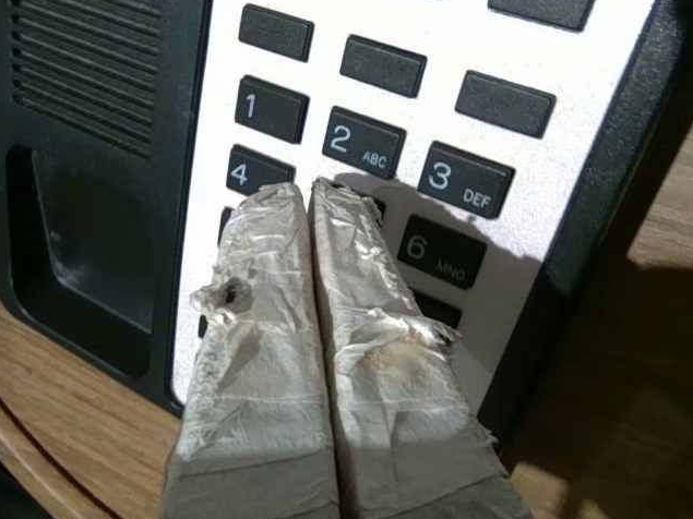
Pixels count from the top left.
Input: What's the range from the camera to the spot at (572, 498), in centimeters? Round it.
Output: Around 18 centimeters.
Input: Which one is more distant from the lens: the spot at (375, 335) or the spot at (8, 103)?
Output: The spot at (8, 103).
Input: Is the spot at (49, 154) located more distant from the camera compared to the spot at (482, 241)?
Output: Yep.
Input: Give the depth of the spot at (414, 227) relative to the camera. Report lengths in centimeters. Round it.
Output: Around 13 centimeters.
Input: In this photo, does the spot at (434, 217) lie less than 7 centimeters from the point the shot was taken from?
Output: Nope.
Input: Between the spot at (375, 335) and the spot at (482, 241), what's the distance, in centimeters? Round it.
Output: Around 5 centimeters.
